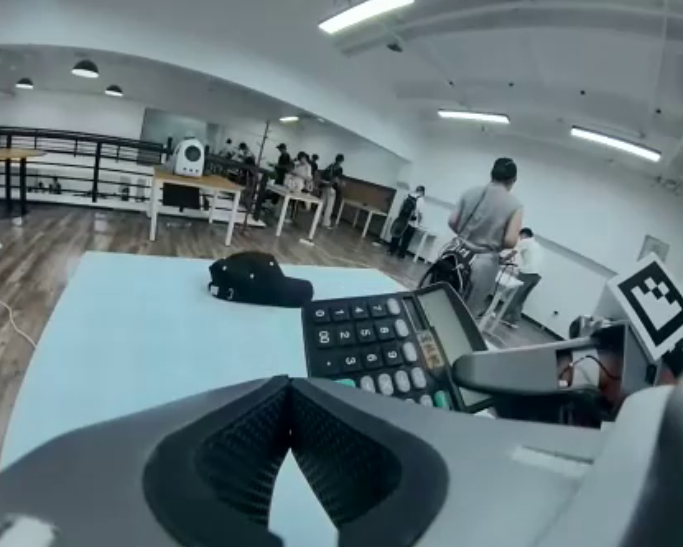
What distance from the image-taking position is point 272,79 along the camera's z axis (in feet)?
9.426

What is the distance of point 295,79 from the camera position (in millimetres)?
3069

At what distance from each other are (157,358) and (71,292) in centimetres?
27.7

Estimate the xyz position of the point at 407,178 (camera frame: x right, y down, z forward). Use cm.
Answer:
(155.1, -213.1, 548.2)

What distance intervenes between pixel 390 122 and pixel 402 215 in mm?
1876

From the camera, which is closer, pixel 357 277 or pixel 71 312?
pixel 71 312

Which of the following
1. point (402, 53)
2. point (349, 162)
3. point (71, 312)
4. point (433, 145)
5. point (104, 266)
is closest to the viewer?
point (71, 312)

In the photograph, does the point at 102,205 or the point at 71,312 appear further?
the point at 102,205

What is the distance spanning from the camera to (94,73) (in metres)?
1.966

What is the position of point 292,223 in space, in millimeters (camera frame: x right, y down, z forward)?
(-964, -1002, 4776)

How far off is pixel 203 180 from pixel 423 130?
4866 millimetres

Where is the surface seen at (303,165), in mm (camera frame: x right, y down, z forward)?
(-659, -2017, 4333)

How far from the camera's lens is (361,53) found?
3179 millimetres

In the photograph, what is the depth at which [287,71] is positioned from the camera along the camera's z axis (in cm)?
294.0

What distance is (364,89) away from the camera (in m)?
3.849

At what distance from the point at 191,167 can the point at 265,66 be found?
2025 millimetres

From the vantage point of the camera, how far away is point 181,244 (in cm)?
226.5

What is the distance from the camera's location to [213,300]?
543 millimetres

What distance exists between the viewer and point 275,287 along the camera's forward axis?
1.974 ft

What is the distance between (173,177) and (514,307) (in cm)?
476.0

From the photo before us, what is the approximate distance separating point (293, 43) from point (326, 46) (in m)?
0.587

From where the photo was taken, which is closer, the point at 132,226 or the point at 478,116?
the point at 132,226

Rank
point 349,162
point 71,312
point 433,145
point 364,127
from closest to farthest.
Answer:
1. point 71,312
2. point 364,127
3. point 433,145
4. point 349,162
